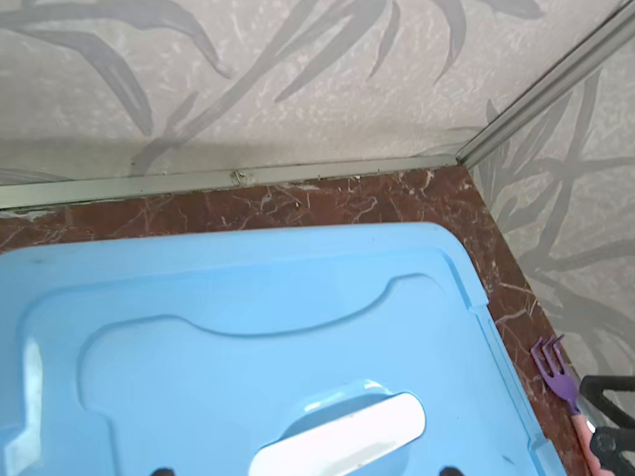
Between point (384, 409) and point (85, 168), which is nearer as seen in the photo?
point (384, 409)

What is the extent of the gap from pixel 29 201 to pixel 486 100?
641mm

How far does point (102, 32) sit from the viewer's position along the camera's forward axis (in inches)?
11.84

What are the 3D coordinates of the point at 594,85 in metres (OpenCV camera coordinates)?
(0.423, -0.217, 0.650)

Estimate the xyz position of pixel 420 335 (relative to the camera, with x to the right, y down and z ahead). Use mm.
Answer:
(69, 62, 275)

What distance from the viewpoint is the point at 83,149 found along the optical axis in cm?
38.4

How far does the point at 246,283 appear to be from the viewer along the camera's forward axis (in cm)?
22.7

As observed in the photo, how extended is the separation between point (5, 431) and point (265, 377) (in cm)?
10.8

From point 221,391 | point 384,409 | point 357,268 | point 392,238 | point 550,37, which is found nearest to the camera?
point 221,391

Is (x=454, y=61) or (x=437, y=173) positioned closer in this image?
(x=454, y=61)

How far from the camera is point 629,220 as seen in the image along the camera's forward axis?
25.12 inches

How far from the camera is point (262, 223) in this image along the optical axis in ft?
1.566

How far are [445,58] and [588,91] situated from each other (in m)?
0.294

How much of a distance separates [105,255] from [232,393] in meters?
0.086

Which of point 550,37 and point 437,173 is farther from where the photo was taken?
point 437,173

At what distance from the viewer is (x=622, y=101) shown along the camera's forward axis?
2.057 ft

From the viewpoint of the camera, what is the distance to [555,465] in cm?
28.1

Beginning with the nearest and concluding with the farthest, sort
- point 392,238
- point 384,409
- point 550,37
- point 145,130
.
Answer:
point 384,409 → point 392,238 → point 145,130 → point 550,37

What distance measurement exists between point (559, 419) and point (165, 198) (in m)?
0.604

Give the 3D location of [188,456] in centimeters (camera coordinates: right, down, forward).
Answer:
(-5.6, 8.9, 17.4)

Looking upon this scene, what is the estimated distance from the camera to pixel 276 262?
0.787ft

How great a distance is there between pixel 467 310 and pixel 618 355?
1.746 feet

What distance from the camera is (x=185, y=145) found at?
17.38 inches
